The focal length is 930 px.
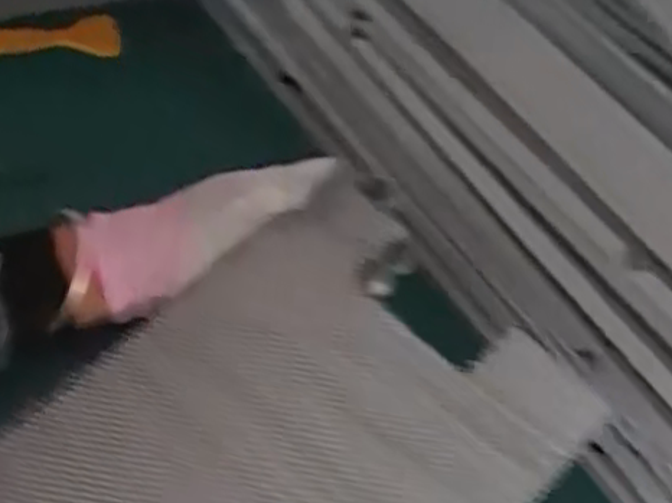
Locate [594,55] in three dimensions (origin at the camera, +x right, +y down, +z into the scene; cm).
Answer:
(16.8, -12.8, 61.2)

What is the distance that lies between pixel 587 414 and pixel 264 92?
0.356 metres

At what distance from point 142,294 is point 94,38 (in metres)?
0.294

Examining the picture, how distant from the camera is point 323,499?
1.433 ft

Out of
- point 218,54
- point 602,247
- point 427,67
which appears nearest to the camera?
point 602,247

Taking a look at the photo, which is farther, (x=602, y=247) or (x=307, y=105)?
(x=307, y=105)

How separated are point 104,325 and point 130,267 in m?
0.035

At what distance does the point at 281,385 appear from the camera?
0.460 meters

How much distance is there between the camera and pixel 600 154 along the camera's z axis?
1.970 feet

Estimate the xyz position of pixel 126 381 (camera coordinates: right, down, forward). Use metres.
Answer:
(-0.108, 0.067, 0.476)

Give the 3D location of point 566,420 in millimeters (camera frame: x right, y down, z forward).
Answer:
(117, 86, 481)

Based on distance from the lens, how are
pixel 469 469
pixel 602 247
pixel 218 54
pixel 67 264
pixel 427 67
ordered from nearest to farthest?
pixel 469 469 → pixel 67 264 → pixel 602 247 → pixel 427 67 → pixel 218 54

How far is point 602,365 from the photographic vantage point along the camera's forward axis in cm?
51.6

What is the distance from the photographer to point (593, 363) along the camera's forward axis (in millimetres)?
518

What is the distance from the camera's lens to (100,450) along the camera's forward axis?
45.7 centimetres

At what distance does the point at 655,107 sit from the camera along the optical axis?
56.9 cm

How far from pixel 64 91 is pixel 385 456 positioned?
1.403 feet

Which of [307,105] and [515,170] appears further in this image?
[307,105]

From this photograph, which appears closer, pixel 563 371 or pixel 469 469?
pixel 469 469

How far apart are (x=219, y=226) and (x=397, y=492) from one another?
173 mm

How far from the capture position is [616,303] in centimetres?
53.2

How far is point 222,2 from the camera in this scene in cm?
75.1

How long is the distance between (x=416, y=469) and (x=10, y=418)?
0.674 feet
